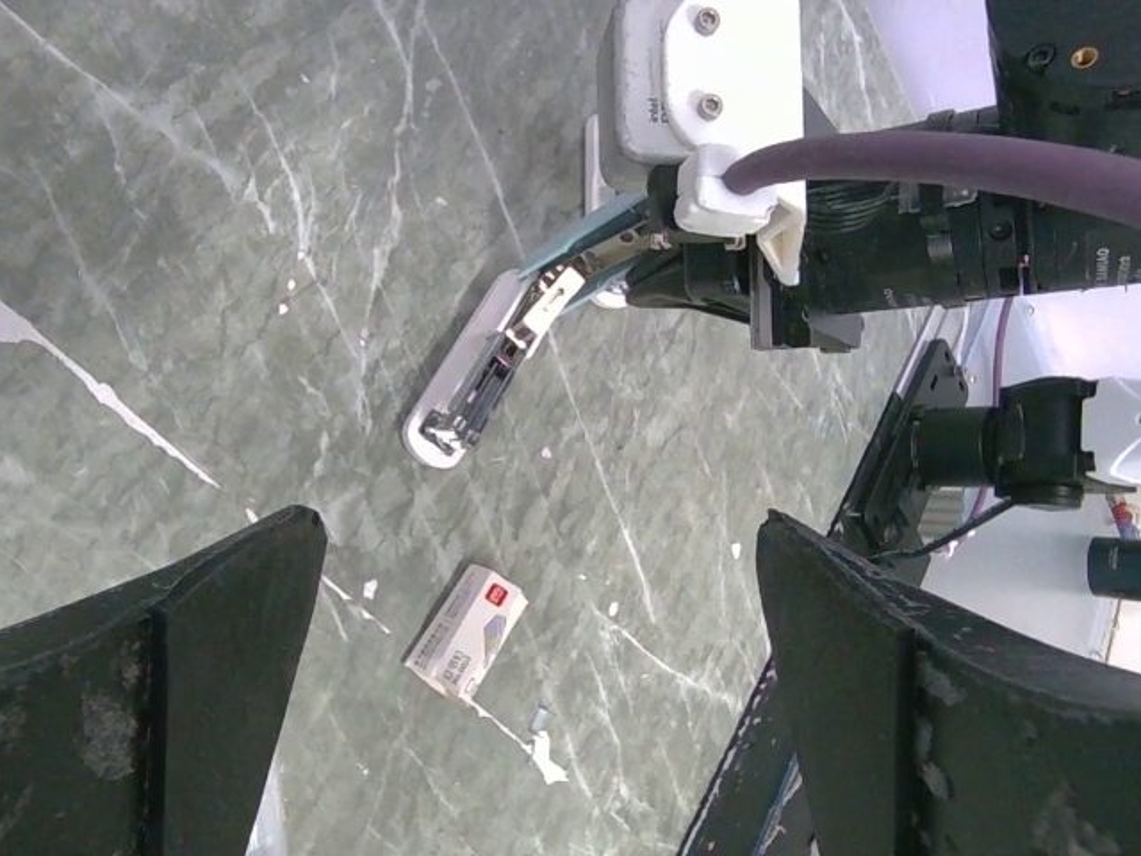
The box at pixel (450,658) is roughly 0.032 metres across.
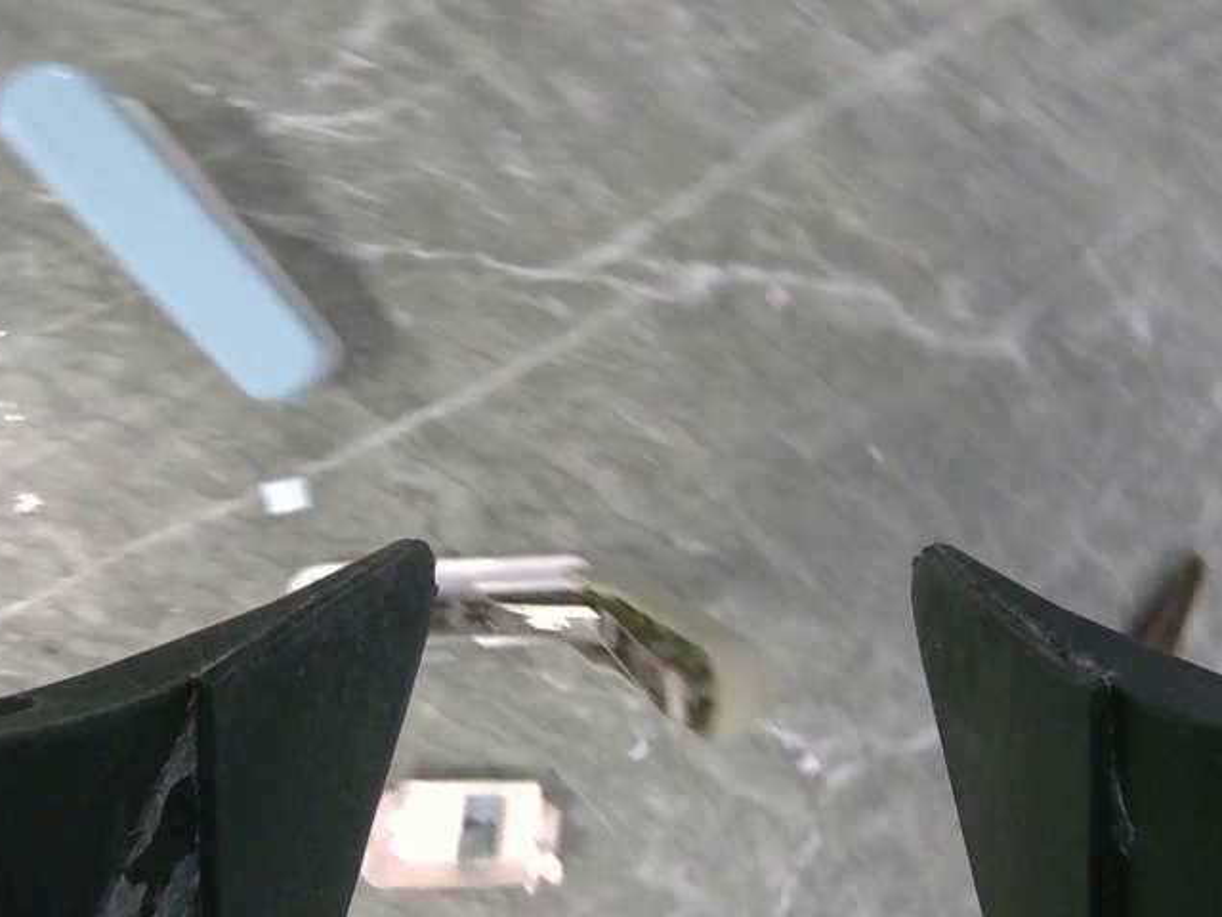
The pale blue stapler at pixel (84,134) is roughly 0.033 metres across.
